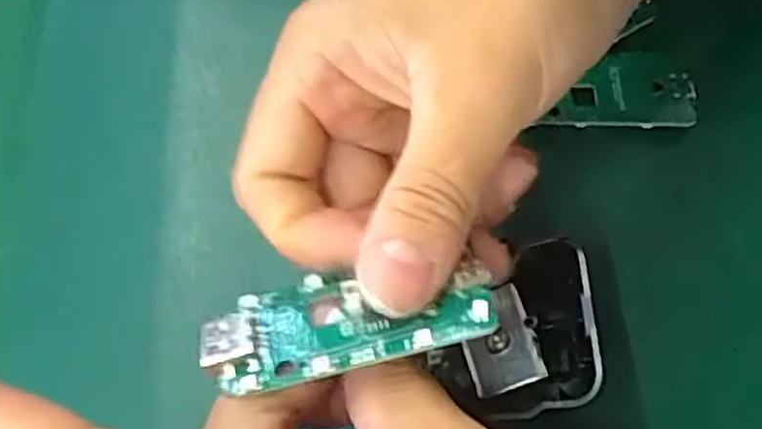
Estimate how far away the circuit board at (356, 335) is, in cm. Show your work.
Edges: (198, 357), (491, 283)
True size ≈ 6.7 cm
Apparent size = √((491 - 198)² + (357 - 283)²) = 302 px
Focal length ≈ 770 px
Distance from the camera = focal length · true size / apparent size = 770 · 6.7 / 302 = 17.1 cm
